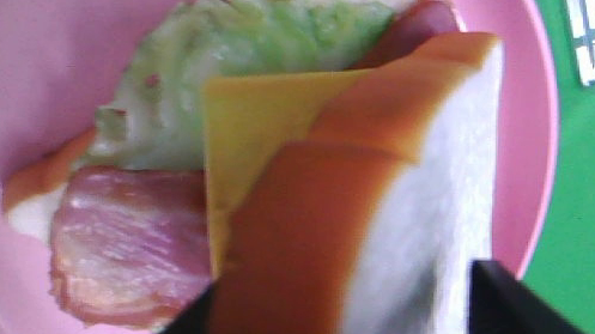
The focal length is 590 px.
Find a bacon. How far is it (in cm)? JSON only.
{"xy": [129, 240], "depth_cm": 15.2}
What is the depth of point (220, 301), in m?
0.083
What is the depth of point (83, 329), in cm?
18.2
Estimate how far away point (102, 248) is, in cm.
14.9
